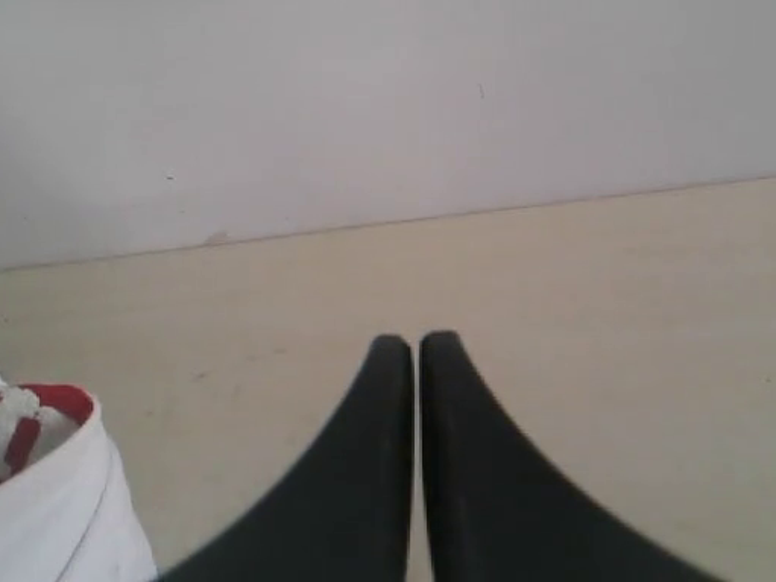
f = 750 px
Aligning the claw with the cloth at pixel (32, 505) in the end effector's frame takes 6.3 inches left and 6.3 inches down.
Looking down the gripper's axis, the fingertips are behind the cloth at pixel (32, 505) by 5.9 inches.
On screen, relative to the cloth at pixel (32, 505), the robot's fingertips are higher.
